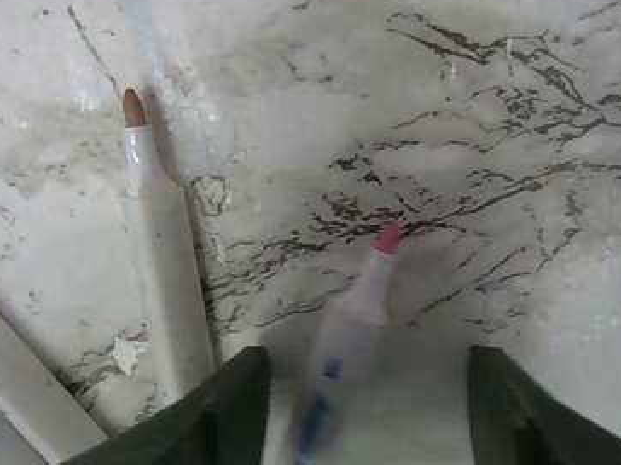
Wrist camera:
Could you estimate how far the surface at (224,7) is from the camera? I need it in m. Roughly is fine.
0.14 m
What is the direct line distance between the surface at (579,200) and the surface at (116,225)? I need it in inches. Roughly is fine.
4 in
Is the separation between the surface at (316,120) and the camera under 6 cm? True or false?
false
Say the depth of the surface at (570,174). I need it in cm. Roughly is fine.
14 cm
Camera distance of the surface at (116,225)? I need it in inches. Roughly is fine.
6 in
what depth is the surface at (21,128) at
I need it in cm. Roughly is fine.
15 cm
